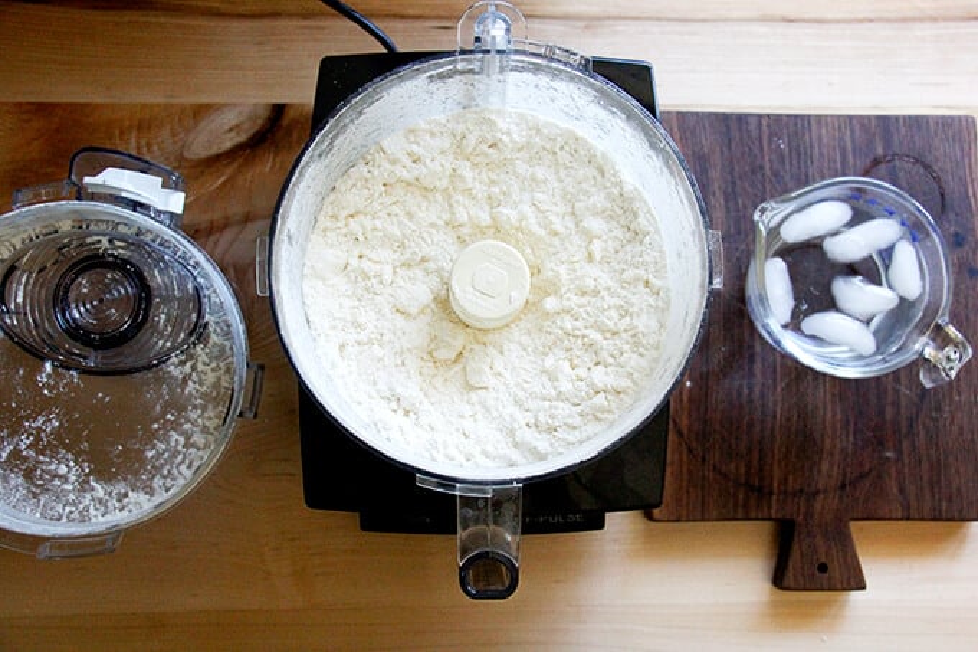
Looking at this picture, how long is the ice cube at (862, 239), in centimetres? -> 4.6
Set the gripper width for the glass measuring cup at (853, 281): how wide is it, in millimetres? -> 112
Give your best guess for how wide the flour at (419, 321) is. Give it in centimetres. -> 18.7
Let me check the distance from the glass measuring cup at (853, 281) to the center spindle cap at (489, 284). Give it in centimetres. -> 22.2
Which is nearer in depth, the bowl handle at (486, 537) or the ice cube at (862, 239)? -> bowl handle
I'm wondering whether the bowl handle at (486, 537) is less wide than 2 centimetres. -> no
